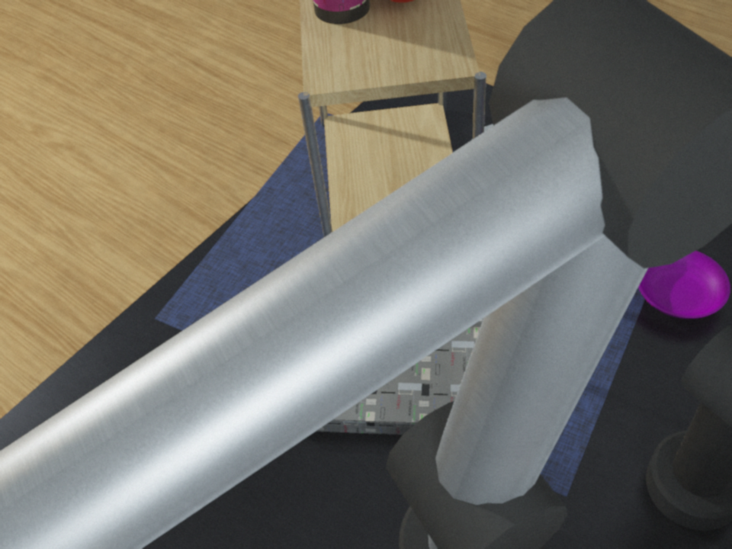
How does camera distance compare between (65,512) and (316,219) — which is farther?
(316,219)

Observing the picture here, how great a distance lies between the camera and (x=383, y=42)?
0.802 meters

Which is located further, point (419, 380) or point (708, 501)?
point (419, 380)

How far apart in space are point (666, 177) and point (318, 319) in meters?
0.161

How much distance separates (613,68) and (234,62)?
102.60 inches

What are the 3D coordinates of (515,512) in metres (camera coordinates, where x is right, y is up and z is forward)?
(0.106, -0.169, 0.581)

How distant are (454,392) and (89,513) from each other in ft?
1.722

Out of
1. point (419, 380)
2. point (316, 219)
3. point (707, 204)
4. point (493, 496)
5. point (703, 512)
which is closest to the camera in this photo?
point (707, 204)

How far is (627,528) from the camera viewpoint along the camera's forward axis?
758 millimetres

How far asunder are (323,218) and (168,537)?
358 mm

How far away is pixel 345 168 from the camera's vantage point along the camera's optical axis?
1.067 metres

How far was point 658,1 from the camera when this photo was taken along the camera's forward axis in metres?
2.851

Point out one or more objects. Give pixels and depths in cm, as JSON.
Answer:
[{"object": "bowl", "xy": [686, 287], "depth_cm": 91.8}]

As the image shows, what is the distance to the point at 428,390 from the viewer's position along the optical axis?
839mm

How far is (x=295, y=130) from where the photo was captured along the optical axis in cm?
258.1

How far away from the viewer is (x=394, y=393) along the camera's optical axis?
840 mm

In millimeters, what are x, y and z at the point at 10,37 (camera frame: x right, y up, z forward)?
(-1320, 879, 3034)

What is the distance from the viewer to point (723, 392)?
0.614 m
